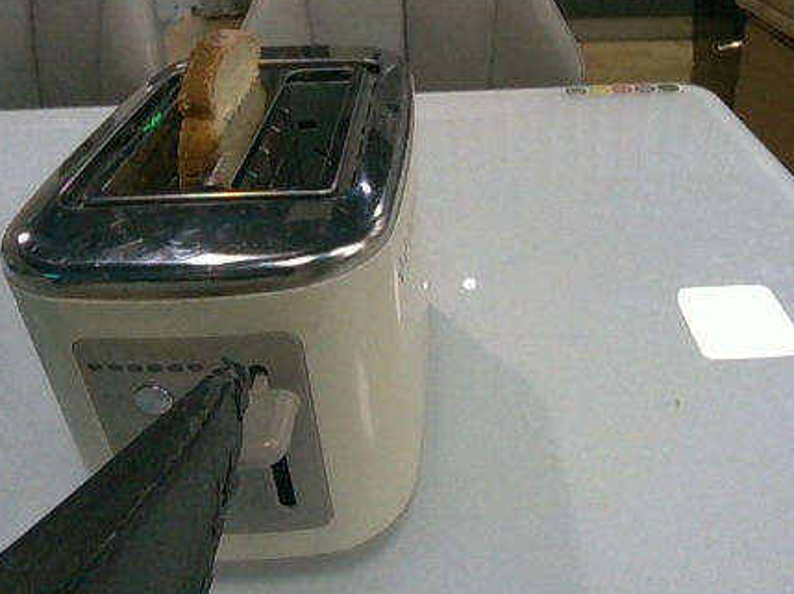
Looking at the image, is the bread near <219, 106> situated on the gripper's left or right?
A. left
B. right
A. left
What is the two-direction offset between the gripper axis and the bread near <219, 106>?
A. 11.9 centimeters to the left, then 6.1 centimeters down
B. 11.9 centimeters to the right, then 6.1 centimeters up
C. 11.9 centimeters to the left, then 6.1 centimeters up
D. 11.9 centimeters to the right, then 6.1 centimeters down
A. 11.9 centimeters to the left, then 6.1 centimeters down
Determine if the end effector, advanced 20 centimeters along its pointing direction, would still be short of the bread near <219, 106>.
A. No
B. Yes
B. Yes
